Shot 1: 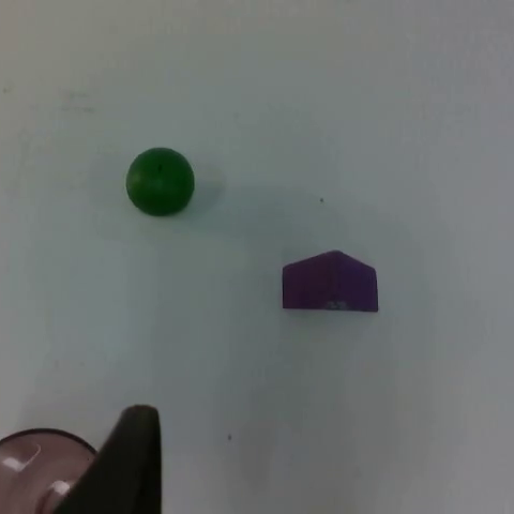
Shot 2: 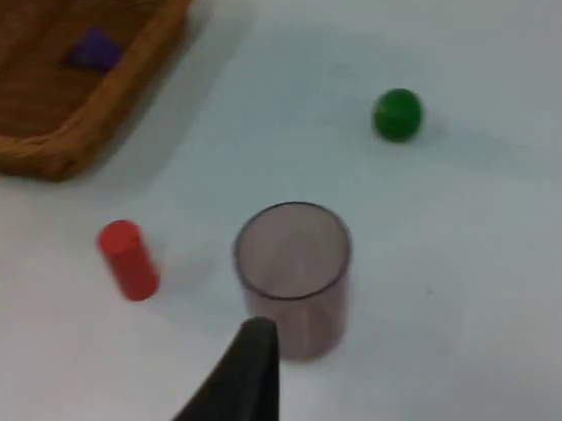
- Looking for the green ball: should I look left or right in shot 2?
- Right.
